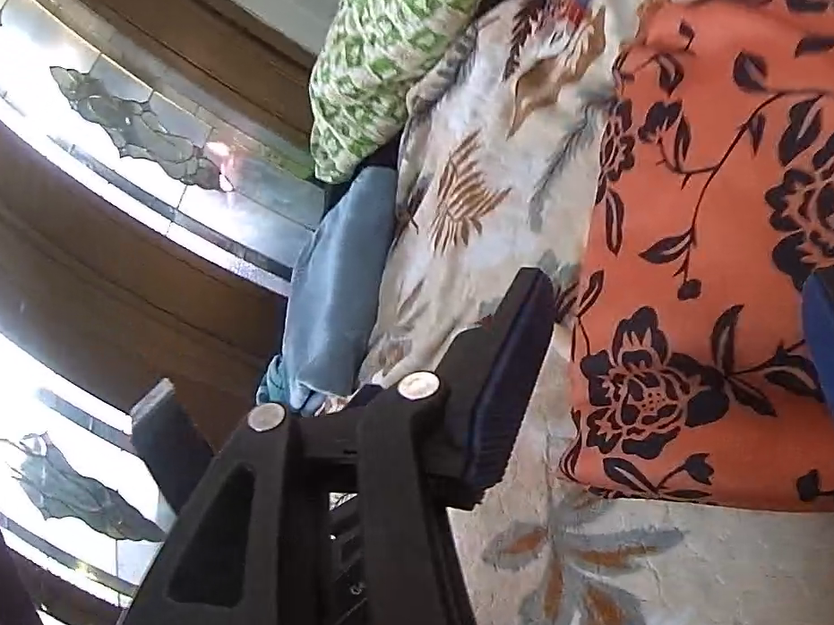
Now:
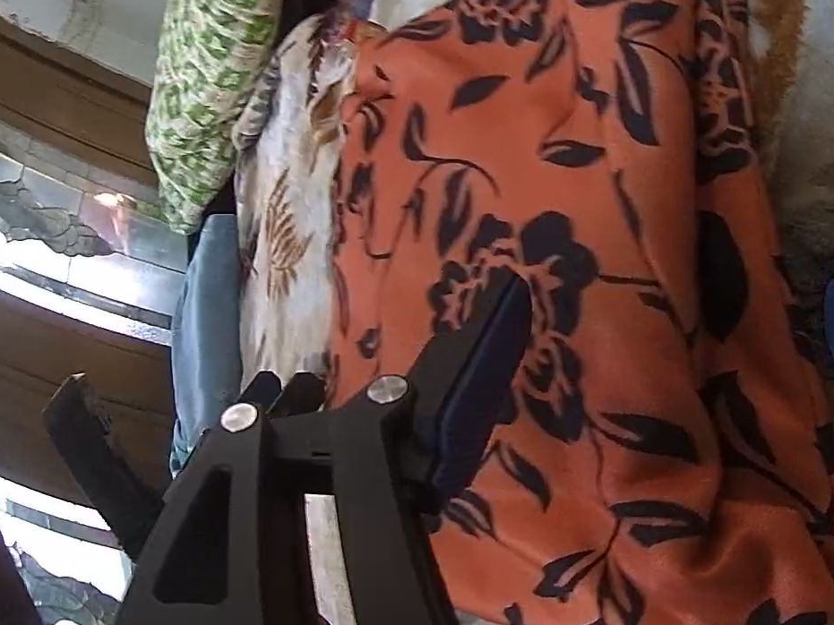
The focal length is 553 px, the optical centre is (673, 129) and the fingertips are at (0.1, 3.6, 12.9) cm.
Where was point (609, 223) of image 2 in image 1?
out of view
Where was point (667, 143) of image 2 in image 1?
out of view
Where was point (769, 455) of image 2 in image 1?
out of view
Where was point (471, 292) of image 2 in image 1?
[818, 190]
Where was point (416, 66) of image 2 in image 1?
[740, 24]
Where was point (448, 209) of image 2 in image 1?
[792, 129]
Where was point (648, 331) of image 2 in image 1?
out of view
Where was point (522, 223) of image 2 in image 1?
out of view
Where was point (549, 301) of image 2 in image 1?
out of view
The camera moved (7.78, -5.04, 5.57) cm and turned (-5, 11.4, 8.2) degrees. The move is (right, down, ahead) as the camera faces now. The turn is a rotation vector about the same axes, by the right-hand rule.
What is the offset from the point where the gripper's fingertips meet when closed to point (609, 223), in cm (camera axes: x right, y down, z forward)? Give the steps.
Same point in image 1: out of view, so can't triangulate
Depth by eye ≈ 13.0 cm
Right of the camera = (x - centre x) · depth / focal length = (609 - 673) · 13.0 / 553 = -1.5 cm
Down from the camera = (y - centre y) · depth / focal length = (223 - 129) · 13.0 / 553 = 2.2 cm
From the fingertips = (right, down, depth) - fingertips = (-1.5, 2.2, 13.0) - (0.1, 3.6, 12.9) = (-1.6, -1.4, 0.1) cm
Between the fingers? maybe
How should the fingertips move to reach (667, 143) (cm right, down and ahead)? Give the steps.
Same point in image 1: out of view, so can't triangulate
Depth by eye ≈ 13.5 cm
Right of the camera = (x - centre x) · depth / focal length = (667 - 673) · 13.5 / 553 = -0.1 cm
Down from the camera = (y - centre y) · depth / focal length = (143 - 129) · 13.5 / 553 = 0.3 cm
From the fingertips = (right, down, depth) - fingertips = (-0.1, 0.3, 13.5) - (0.1, 3.6, 12.9) = (-0.2, -3.3, 0.6) cm
Between the fingers? no
